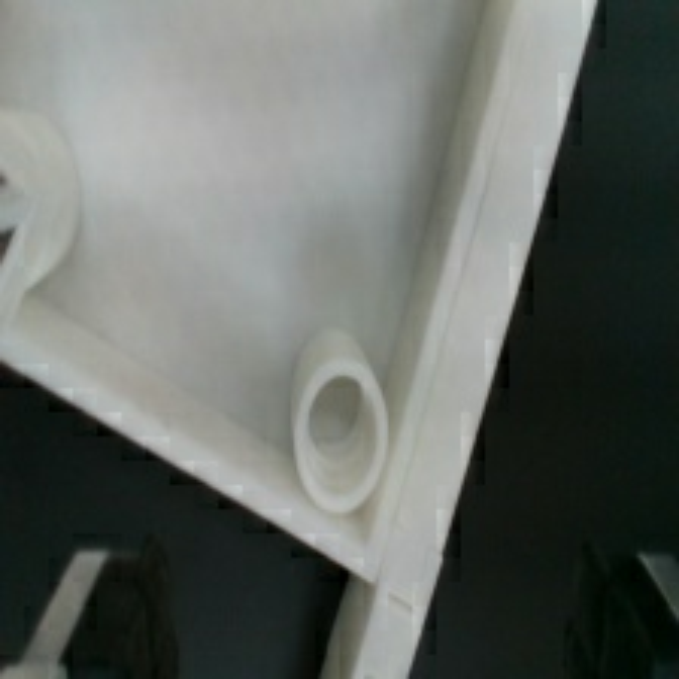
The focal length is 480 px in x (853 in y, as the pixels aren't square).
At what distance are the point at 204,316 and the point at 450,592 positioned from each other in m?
0.126

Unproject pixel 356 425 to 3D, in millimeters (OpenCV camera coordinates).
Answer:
(5, 21, 190)

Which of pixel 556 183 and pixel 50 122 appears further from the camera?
pixel 556 183

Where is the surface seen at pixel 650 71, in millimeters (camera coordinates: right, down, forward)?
(125, -61, 196)

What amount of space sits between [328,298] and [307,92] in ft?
0.145

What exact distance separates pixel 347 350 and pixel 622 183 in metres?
0.125

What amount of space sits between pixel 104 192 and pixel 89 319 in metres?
0.027

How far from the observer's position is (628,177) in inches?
7.91

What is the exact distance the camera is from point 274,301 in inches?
7.23

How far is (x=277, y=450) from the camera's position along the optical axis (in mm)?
190

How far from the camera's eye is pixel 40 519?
18.3 centimetres

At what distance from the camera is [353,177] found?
182 millimetres

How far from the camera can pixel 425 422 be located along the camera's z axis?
0.172 meters

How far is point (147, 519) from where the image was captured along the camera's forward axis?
7.47 inches

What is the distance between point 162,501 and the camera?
18.9 cm

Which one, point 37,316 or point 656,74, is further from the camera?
point 656,74

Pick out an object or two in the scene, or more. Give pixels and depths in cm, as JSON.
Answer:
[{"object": "round socket", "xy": [341, 425], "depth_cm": 19.3}]

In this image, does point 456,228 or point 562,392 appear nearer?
point 456,228
